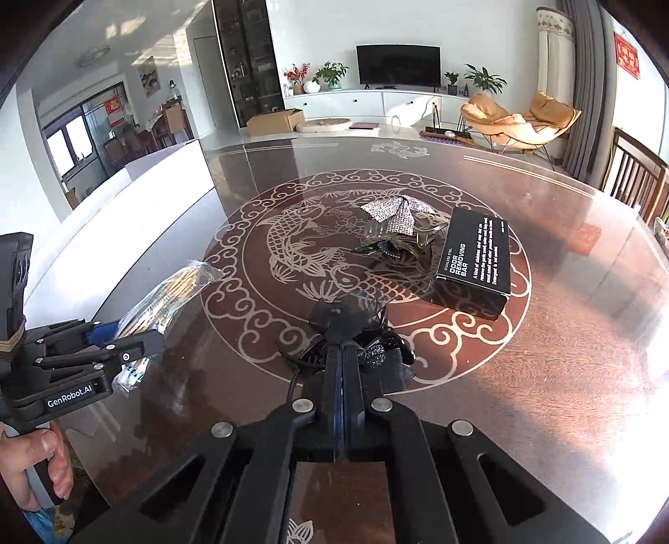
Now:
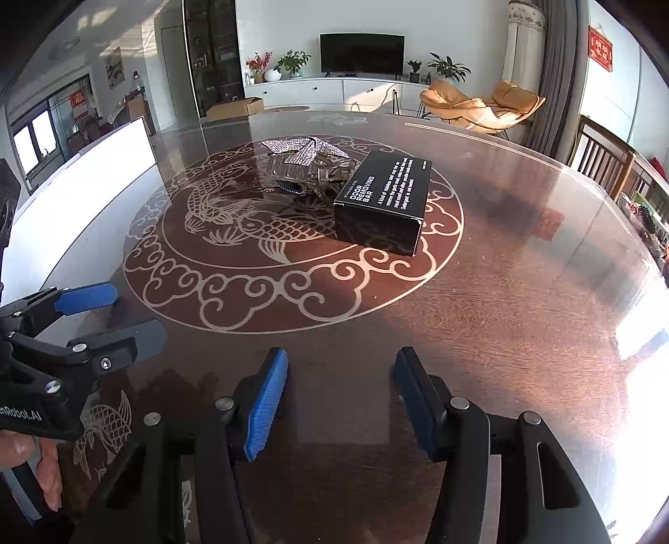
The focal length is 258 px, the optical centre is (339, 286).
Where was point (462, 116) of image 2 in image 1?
[503, 132]
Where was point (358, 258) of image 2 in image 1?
[450, 323]
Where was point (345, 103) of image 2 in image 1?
[385, 115]
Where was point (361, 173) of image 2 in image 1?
[453, 238]
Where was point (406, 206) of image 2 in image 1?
[496, 280]
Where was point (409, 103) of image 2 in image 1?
[449, 116]
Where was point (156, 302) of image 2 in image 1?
[257, 357]
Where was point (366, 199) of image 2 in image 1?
[463, 273]
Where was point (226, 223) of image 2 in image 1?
[319, 275]
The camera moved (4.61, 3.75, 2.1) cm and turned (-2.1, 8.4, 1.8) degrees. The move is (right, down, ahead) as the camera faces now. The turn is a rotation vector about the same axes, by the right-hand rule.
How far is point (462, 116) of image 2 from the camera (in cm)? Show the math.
In image 1: (503, 132)
Lens distortion: too large to triangulate
Depth by eye ≈ 125.8 cm
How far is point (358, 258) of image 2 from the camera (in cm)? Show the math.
In image 1: (450, 323)
Lens distortion: too large to triangulate
Depth by eye ≈ 17.2 cm
